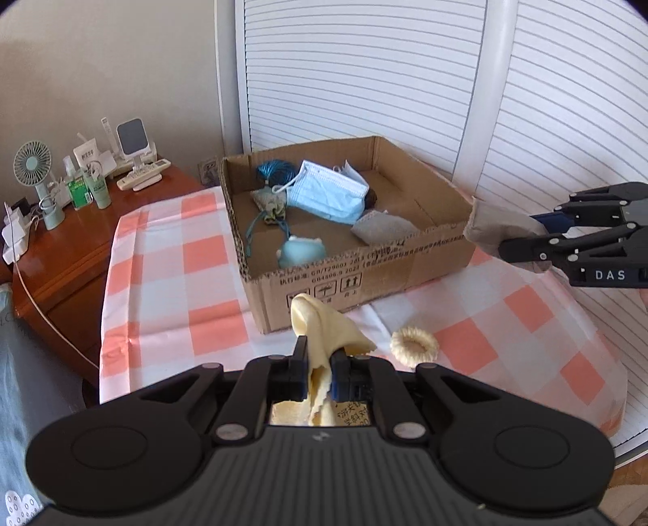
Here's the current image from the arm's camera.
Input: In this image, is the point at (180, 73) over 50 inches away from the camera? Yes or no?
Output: no
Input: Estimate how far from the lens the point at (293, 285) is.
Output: 23.9 centimeters
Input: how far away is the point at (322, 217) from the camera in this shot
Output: 37.7 centimeters
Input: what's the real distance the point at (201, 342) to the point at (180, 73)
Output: 85.8 centimeters
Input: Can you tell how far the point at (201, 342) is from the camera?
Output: 26.9 centimeters
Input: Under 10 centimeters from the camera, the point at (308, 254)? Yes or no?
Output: no
